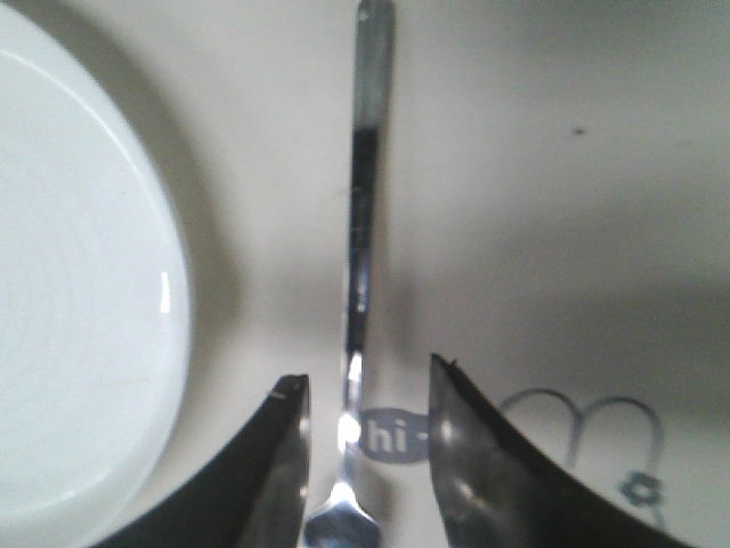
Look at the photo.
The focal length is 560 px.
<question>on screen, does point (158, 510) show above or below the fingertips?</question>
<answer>Below.</answer>
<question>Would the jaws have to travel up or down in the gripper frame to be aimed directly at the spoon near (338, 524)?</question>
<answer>down</answer>
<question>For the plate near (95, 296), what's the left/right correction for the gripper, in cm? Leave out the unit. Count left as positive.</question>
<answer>8.6</answer>
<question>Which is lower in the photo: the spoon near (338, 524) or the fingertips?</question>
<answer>The spoon near (338, 524).</answer>
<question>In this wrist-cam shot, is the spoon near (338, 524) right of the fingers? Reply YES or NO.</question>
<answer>NO.</answer>
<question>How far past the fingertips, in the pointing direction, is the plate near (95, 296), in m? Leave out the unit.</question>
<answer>0.061</answer>
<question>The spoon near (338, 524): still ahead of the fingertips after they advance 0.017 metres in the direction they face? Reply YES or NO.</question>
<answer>YES.</answer>
